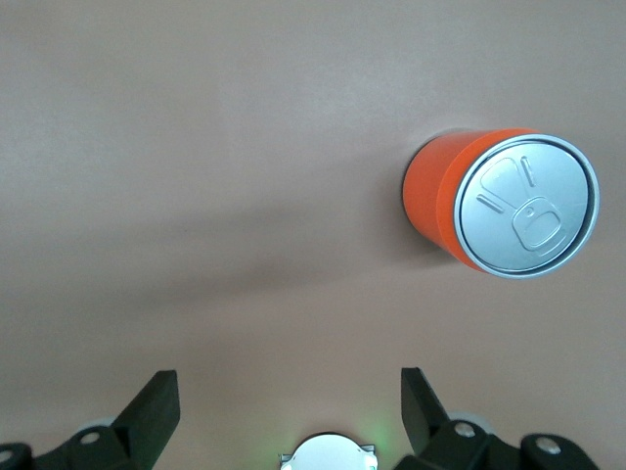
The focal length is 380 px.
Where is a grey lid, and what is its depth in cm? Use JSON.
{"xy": [526, 205], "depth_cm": 42.5}
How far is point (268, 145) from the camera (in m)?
0.593
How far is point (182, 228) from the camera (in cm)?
62.2
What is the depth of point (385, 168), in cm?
60.6
